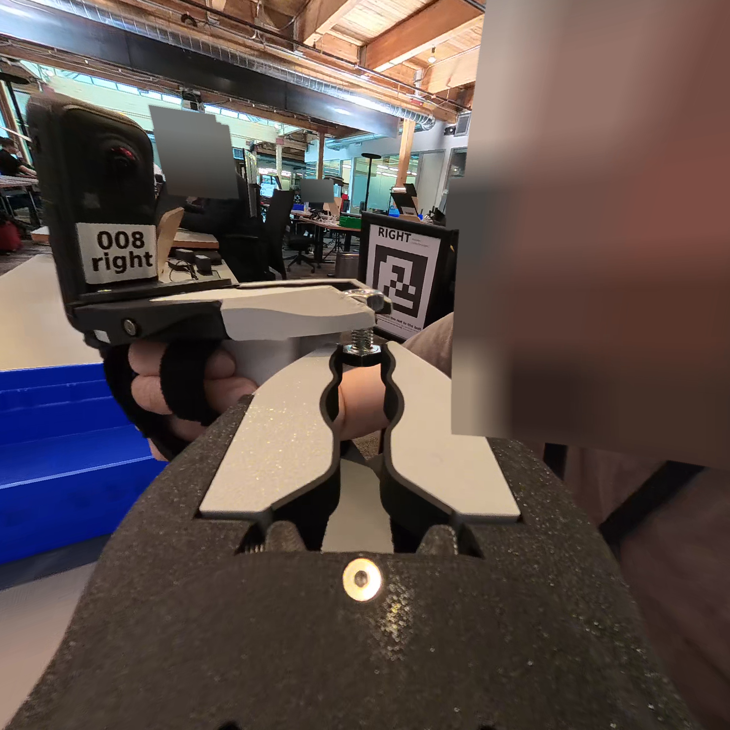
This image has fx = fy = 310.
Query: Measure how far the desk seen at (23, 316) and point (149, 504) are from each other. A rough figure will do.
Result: about 44 inches
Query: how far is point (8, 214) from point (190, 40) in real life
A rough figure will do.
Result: about 130 inches
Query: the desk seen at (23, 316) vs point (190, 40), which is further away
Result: point (190, 40)
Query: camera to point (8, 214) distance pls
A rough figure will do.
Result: about 157 inches
